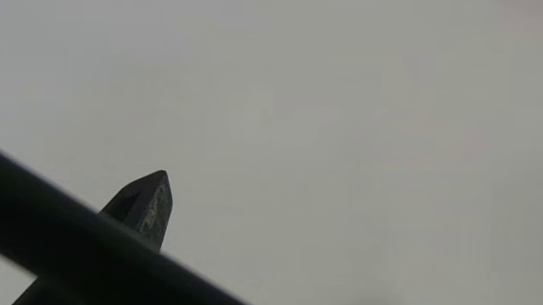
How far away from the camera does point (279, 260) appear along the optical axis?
0.719 ft

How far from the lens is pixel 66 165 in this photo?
11.00 inches

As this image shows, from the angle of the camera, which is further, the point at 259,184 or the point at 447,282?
the point at 259,184

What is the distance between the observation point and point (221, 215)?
0.795ft

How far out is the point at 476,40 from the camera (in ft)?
1.095

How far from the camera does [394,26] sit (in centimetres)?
35.5

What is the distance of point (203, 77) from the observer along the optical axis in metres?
0.329

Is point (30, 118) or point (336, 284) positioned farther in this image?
point (30, 118)

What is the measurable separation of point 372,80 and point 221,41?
0.106 metres

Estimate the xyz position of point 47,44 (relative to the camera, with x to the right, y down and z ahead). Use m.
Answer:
(-0.144, -0.069, 0.379)

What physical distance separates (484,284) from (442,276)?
16mm

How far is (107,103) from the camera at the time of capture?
0.318 m

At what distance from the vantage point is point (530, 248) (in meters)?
0.209

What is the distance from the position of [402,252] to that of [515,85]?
0.138m

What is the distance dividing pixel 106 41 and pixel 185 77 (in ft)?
0.250

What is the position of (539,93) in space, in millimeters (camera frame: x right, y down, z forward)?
(145, -32, 287)

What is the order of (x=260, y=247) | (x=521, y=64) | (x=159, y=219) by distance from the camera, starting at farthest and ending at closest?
(x=521, y=64) → (x=260, y=247) → (x=159, y=219)

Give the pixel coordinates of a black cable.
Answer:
[140, 299]
